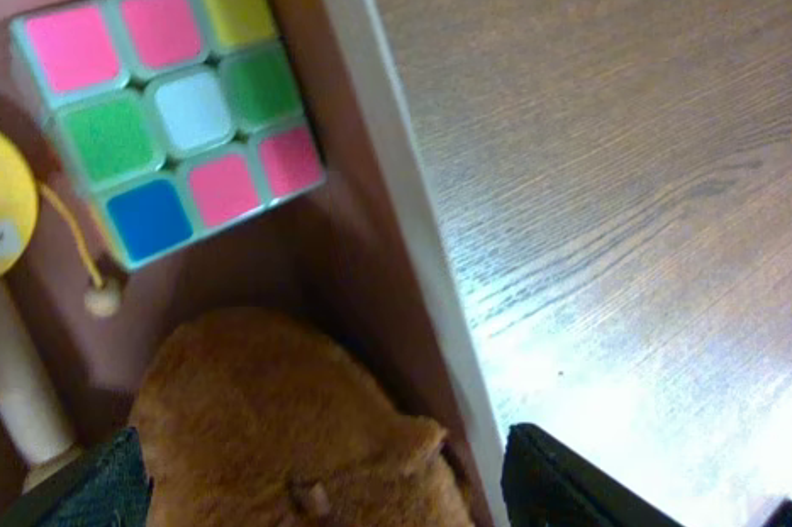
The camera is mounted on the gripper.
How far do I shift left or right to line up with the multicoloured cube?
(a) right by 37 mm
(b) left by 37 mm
(b) left by 37 mm
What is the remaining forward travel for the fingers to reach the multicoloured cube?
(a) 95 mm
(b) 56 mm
(b) 56 mm
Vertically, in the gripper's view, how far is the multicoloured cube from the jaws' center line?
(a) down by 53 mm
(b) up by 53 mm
(b) up by 53 mm
